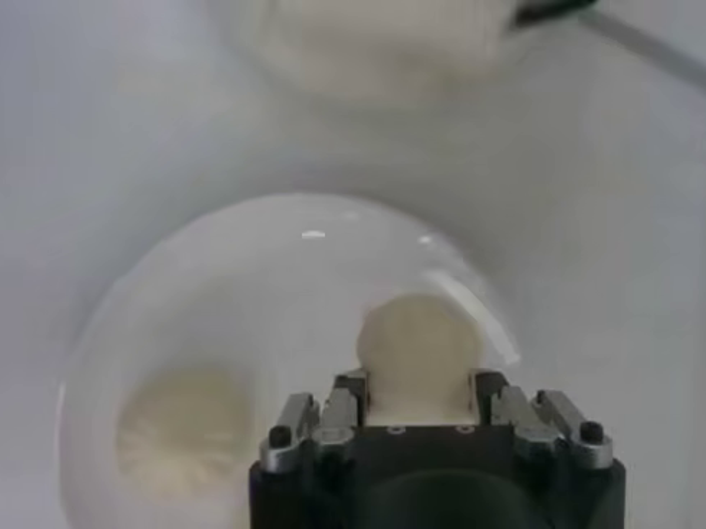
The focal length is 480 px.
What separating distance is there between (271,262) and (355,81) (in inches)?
5.66

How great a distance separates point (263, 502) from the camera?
136 mm

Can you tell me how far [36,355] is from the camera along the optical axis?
1.042ft

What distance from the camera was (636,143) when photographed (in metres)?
0.38

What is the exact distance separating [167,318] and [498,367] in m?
0.23

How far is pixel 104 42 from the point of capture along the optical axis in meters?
0.33

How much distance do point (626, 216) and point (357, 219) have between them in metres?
0.23

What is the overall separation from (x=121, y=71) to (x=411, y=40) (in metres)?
0.20

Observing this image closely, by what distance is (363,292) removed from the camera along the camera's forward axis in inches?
13.45

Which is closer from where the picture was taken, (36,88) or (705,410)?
(36,88)

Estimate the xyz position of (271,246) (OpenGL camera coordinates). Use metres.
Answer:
(-0.054, 0.012, -0.329)

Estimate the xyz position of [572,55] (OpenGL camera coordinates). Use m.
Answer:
(0.180, 0.171, -0.375)

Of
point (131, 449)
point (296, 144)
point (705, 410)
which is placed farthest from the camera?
point (705, 410)

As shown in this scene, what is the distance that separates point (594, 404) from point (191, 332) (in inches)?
12.48

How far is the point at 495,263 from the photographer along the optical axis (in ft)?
1.19

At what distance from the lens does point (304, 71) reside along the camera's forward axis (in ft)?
1.12

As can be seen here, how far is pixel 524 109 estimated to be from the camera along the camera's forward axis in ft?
1.21

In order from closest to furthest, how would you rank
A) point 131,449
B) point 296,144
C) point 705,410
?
point 131,449
point 296,144
point 705,410

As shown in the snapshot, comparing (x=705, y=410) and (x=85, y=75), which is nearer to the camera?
(x=85, y=75)

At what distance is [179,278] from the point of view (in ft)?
1.05

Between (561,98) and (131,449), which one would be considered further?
(561,98)

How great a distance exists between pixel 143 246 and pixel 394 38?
229mm

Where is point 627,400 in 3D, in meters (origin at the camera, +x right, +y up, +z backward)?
(0.232, -0.115, -0.379)
